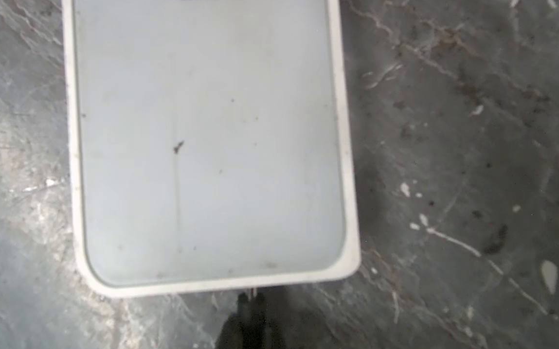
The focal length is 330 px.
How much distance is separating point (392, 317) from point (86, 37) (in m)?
0.115

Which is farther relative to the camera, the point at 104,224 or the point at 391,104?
the point at 391,104

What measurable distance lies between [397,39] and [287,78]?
46mm

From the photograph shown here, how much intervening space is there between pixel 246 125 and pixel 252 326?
2.03 inches

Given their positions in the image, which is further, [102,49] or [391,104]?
[391,104]

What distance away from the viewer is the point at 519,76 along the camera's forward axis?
0.108m

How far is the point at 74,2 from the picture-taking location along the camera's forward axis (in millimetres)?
78

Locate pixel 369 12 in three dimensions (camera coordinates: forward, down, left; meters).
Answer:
(0.104, -0.049, -0.028)

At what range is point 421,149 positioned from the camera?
0.106 meters

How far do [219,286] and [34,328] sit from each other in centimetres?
6.6

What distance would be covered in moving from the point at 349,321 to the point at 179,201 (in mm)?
64

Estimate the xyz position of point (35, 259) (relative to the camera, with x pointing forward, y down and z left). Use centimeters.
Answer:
(9.8, 2.5, 7.6)

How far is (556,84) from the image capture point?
0.109 m

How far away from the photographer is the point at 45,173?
0.320 ft

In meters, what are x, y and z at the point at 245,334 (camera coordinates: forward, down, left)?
(0.091, 0.040, 0.010)

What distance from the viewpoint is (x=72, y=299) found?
0.325 ft

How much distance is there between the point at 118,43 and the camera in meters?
0.079

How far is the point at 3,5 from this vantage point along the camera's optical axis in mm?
95

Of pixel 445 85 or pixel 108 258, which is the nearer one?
pixel 108 258

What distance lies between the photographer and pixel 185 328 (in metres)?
0.102

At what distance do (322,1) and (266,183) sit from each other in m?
0.046
